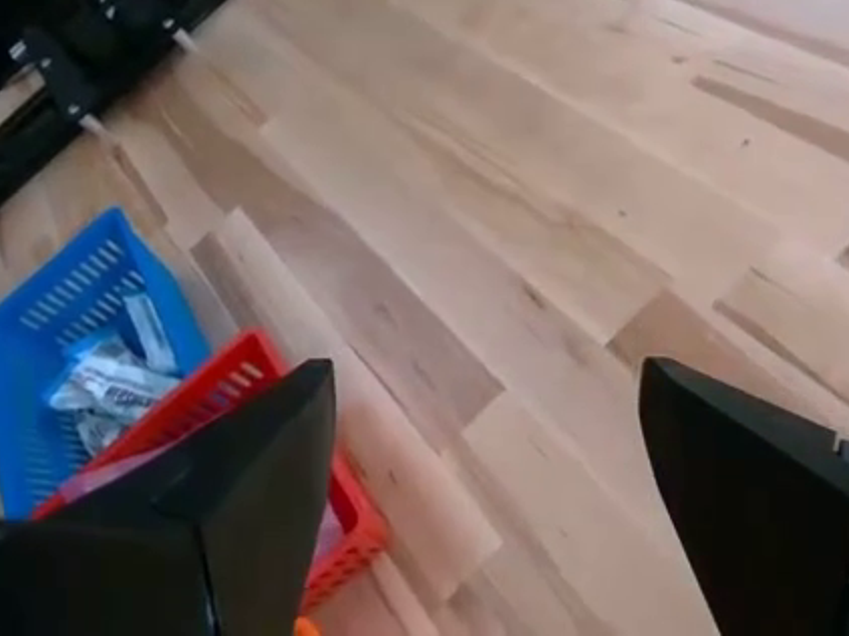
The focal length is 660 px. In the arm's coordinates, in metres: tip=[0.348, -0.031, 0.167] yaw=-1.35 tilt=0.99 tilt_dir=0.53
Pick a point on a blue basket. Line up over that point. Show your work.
Blue basket: at (67, 304)
Where the gripper would land: (660, 553)
Offset right in the image ≈ -0.324 m
Offset up in the image ≈ 0.160 m
Image right, in the arm's axes = (cos(yaw), sin(yaw)) = (cos(-1.35), sin(-1.35)) = (0.219, -0.976)
Image up, in the arm's axes = (-sin(yaw), cos(yaw)) = (0.976, 0.219)
Move = offset right × image right + offset up × image up = -0.324 × (0.219, -0.976) + 0.160 × (0.976, 0.219) = (0.085, 0.351) m
Goal = tip + move = (0.348, -0.031) + (0.085, 0.351) = (0.433, 0.320) m
Distance to move = √(0.085² + 0.351²) = 0.361 m
Already lined up (within 0.02 m)? 0.361 ≥ 0.02, so no
